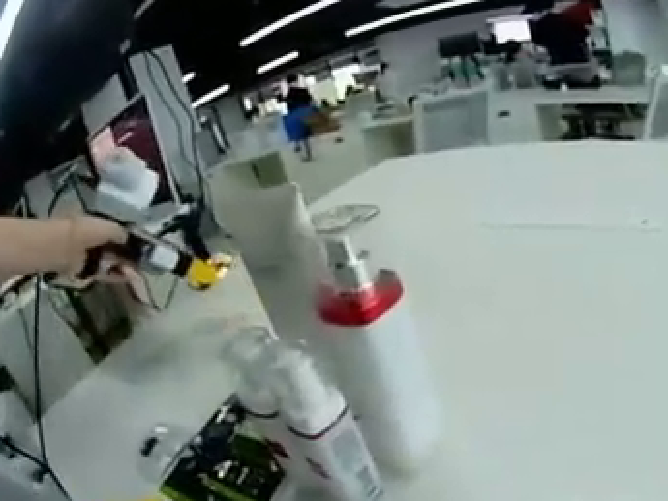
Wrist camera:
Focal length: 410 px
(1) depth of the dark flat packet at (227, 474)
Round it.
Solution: ~0.27 m.
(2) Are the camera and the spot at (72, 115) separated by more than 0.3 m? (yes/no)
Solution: Yes.
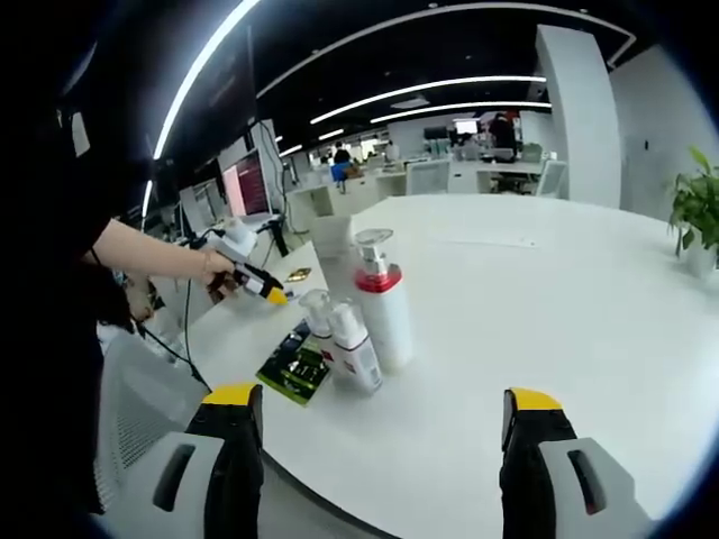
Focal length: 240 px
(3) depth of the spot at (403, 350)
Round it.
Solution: ~0.26 m.
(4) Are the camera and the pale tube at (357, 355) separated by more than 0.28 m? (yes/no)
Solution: No.
